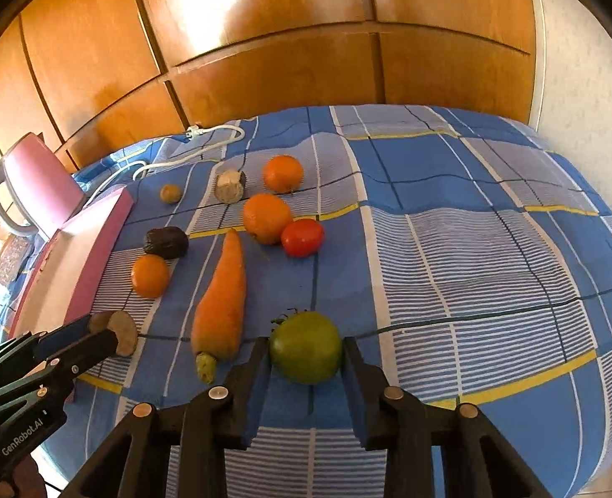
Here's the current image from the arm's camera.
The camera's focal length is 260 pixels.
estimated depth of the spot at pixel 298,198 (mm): 239
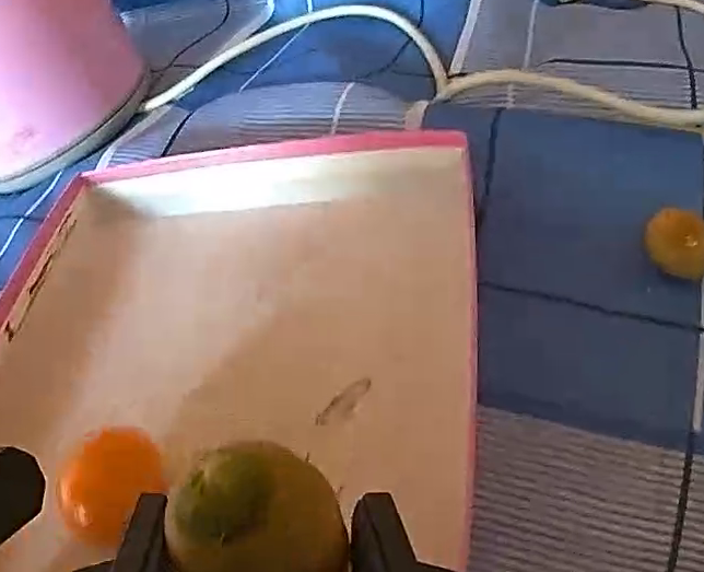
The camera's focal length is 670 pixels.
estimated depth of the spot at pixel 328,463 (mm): 207
